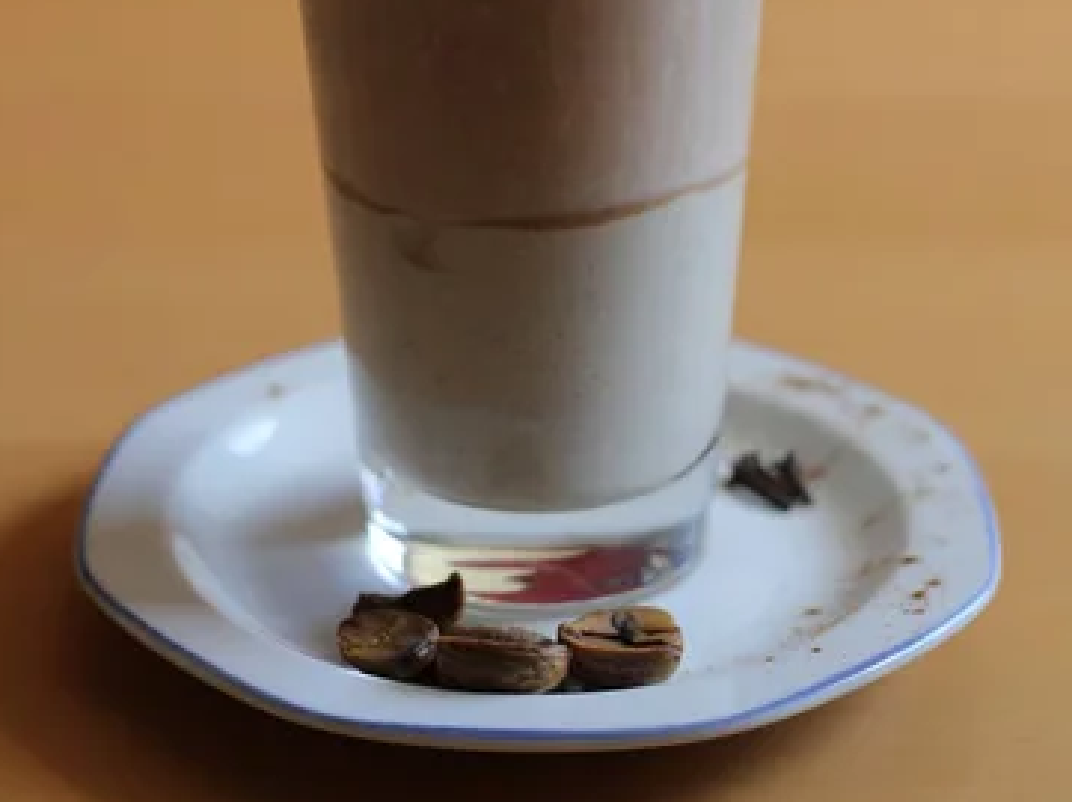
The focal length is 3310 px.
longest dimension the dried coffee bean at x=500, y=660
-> 1.8 cm
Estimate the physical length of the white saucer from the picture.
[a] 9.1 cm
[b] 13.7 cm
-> b
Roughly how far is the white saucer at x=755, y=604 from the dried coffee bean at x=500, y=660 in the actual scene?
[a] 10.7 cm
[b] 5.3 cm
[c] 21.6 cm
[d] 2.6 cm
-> b
